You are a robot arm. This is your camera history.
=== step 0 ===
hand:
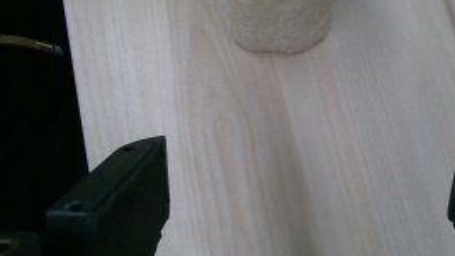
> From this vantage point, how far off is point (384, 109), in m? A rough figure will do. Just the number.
0.18
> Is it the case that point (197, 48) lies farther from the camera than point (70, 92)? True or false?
False
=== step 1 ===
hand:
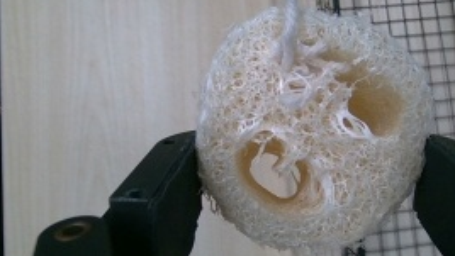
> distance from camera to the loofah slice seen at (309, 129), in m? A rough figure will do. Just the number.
0.08
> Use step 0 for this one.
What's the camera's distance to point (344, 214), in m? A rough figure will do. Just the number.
0.18
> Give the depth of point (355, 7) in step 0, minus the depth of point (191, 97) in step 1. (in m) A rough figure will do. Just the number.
-0.09
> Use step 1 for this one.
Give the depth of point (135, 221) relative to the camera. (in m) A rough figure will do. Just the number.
0.07
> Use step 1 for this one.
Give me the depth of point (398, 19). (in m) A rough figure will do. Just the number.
0.27
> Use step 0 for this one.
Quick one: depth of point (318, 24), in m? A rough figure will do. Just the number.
0.18
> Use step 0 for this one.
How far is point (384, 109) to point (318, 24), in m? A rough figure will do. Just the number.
0.06
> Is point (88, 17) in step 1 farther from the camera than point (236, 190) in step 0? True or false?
True
